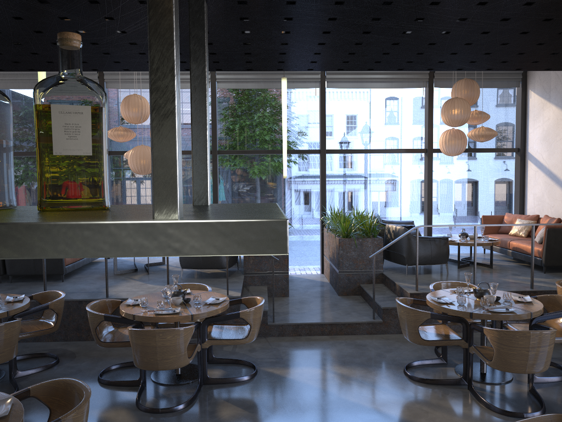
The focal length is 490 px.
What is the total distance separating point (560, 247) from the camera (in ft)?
24.0

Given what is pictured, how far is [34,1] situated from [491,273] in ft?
24.9

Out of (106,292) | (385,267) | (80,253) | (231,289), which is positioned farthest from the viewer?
(385,267)

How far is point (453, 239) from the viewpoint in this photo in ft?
26.7

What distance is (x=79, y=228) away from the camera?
0.53m

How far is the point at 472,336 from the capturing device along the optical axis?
450cm

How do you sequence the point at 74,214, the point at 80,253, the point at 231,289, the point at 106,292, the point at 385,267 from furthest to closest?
the point at 385,267
the point at 231,289
the point at 106,292
the point at 74,214
the point at 80,253

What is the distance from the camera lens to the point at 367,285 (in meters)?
7.52

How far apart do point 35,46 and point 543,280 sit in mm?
7303

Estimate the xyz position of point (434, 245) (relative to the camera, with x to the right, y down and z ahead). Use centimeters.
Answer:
(230, 52, 731)

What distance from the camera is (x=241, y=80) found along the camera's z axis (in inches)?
360

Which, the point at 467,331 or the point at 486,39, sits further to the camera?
the point at 467,331

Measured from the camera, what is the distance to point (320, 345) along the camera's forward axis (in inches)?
231

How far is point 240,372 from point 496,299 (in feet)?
8.87

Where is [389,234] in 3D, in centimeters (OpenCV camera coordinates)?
(171, 37, 767)

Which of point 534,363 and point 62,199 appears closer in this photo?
point 62,199

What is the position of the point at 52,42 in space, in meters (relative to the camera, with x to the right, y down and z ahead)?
(-0.52, -0.38, 1.11)

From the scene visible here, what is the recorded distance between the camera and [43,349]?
5817 mm

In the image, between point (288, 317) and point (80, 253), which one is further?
point (288, 317)

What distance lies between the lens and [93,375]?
16.5 ft

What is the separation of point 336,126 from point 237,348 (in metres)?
21.7

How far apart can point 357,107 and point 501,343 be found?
23.4 meters

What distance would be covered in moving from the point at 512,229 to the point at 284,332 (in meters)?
5.07
